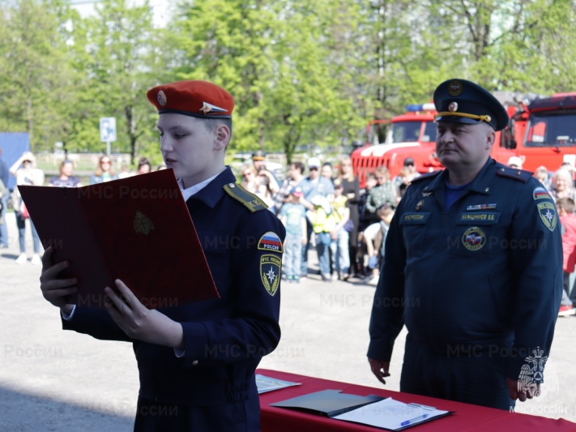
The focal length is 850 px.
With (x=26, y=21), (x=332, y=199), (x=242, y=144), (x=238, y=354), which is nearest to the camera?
(x=238, y=354)

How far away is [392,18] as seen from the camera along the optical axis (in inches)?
1236

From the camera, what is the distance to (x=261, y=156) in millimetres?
15776

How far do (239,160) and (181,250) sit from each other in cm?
3126

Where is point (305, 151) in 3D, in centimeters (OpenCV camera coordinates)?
(74, -279, 3708)

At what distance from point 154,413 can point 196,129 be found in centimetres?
90

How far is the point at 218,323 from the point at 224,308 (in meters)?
0.10

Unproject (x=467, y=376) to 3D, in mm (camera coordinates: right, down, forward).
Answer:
(721, 646, 3441)

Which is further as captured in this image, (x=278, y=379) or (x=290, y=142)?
(x=290, y=142)

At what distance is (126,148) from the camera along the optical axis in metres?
42.6

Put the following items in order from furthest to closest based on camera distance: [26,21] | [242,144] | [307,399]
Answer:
[26,21], [242,144], [307,399]

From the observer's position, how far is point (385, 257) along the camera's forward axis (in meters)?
3.99

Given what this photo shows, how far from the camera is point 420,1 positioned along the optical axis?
3101cm

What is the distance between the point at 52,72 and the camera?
1458 inches

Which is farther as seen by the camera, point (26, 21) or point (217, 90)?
point (26, 21)

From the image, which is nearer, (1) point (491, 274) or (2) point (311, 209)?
(1) point (491, 274)

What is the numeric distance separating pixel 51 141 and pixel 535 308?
3784 centimetres

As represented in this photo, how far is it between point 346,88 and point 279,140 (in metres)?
3.46

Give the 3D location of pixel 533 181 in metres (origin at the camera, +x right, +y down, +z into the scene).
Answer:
(1.05, -0.14, 3.64)

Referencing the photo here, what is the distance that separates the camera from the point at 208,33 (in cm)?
3202

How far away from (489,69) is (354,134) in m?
6.25

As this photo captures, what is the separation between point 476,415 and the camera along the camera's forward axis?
303 centimetres

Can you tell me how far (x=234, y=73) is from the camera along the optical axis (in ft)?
103
